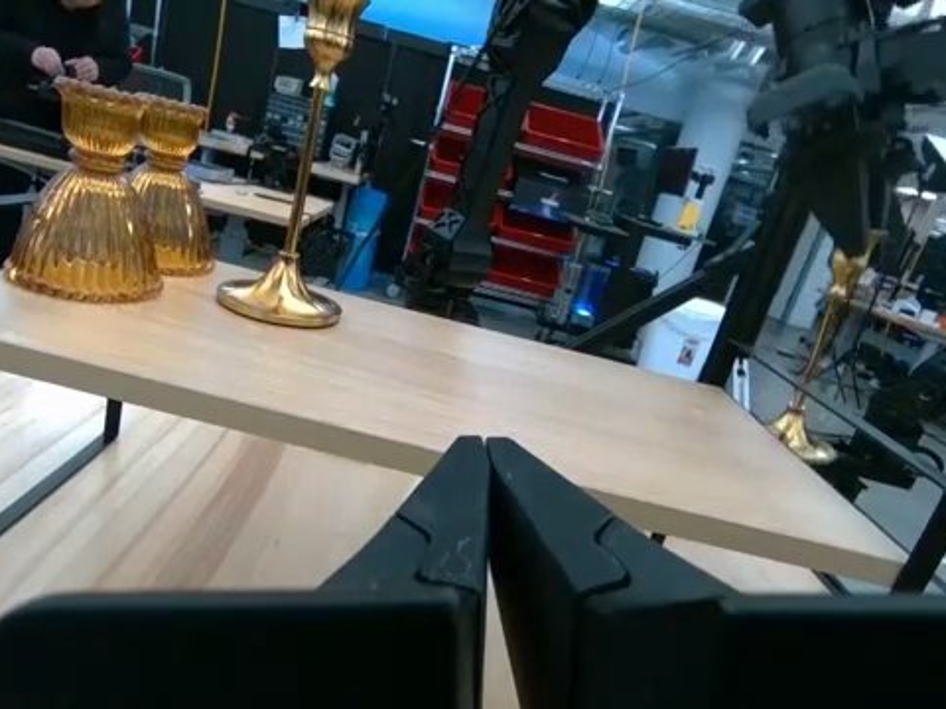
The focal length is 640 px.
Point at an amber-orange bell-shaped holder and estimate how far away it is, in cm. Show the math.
Location: (83, 255)
Edge pixels: (76, 300), (132, 95)
Span in the image = √((132 - 76)² + (300 - 95)²) = 213 px
True span ≈ 9.7 cm
Depth = focal length · true span / span in the image = 640 · 9.7 / 213 = 29.1 cm
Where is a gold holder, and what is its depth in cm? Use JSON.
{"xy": [168, 190], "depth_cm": 35.5}
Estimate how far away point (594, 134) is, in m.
4.046
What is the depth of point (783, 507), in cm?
25.8
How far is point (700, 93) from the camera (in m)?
3.775
